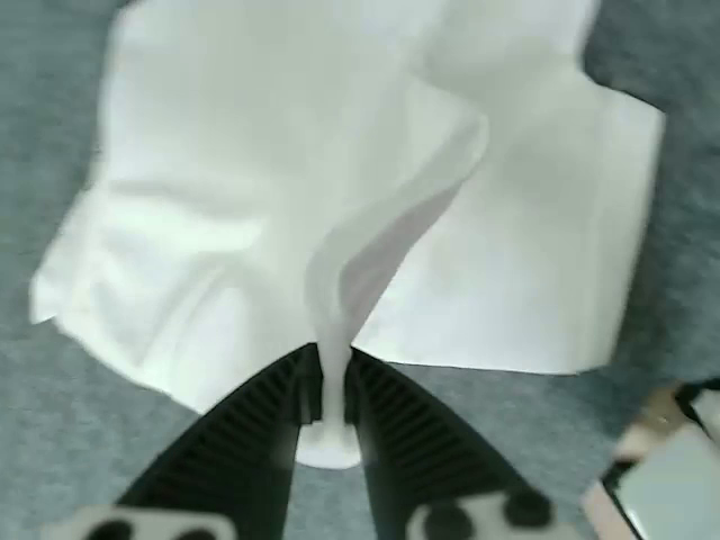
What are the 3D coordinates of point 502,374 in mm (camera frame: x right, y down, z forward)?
(67, 48, 235)

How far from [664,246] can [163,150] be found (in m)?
0.209

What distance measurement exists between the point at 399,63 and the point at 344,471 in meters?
0.196

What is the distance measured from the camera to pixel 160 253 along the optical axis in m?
0.220

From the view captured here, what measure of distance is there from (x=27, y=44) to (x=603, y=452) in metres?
0.318

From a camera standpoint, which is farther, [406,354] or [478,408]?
[478,408]

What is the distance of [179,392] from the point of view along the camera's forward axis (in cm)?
23.3

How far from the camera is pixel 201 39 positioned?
20.6cm

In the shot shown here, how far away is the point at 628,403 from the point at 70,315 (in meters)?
0.268

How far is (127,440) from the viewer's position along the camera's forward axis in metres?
0.274

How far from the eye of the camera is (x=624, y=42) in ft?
0.624

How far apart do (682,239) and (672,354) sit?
0.052 metres

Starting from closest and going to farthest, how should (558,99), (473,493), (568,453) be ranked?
1. (473,493)
2. (558,99)
3. (568,453)

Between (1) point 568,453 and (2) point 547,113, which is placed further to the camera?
(1) point 568,453

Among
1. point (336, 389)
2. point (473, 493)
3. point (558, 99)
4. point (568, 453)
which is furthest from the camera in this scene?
point (568, 453)

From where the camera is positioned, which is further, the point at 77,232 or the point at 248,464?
the point at 77,232

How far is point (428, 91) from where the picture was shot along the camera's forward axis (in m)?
0.188

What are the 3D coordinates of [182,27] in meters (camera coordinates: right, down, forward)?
(-0.072, -0.100, 0.209)

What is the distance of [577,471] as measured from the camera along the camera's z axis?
24.4 cm

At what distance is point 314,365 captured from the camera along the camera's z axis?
12.5 cm

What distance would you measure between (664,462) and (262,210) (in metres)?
0.205

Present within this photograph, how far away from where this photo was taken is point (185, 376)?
230 millimetres

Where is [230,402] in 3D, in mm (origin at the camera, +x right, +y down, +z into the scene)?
(-26, 27, 105)
